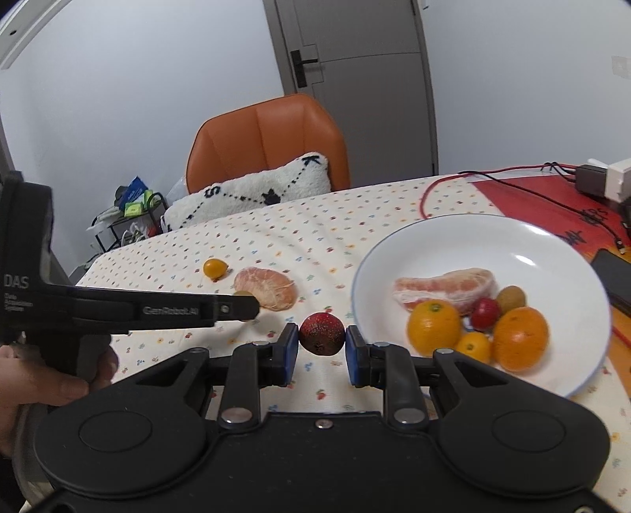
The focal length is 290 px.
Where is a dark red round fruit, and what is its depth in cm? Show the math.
Position in the image: (320, 335)
Edge pixels: (322, 312), (322, 355)
Size in the image = 355 - 312 = 43 px
True size ≈ 2.1 cm
Depth = focal length · true size / size in the image = 290 · 2.1 / 43 = 14.2 cm
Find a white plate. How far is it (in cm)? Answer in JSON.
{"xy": [527, 257], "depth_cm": 22.5}
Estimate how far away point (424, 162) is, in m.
1.786
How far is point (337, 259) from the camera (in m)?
0.313
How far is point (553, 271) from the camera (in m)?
0.200
